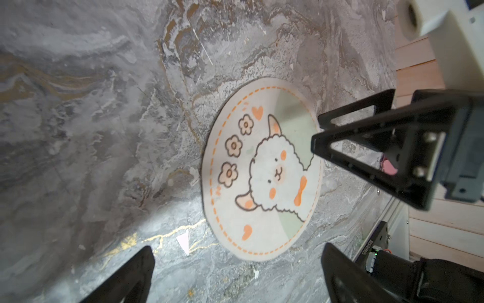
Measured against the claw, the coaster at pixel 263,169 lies right.
